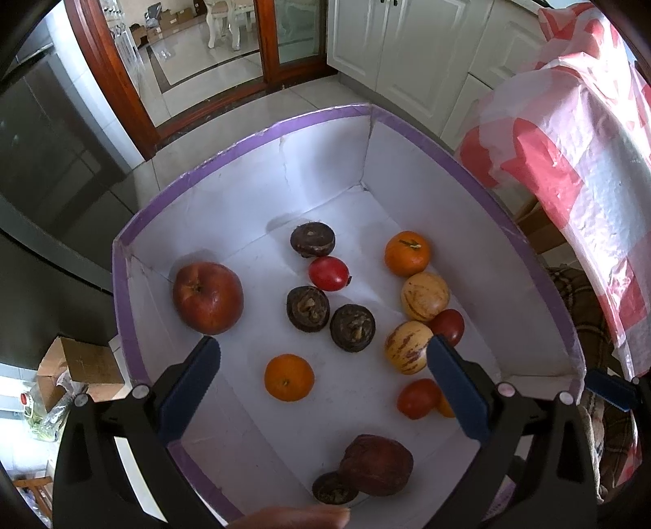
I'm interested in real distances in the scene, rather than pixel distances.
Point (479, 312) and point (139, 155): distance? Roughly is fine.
139 centimetres
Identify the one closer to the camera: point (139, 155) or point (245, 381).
point (245, 381)
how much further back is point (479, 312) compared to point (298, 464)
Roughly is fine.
3 centimetres
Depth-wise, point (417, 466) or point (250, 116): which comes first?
point (417, 466)
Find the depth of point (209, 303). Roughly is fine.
19 centimetres
